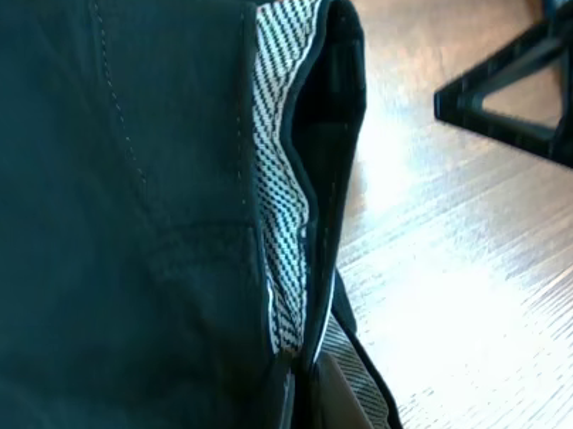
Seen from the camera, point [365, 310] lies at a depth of 28 cm.
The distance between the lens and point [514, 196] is 33 cm.
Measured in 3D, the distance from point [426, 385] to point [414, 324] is 4 cm.
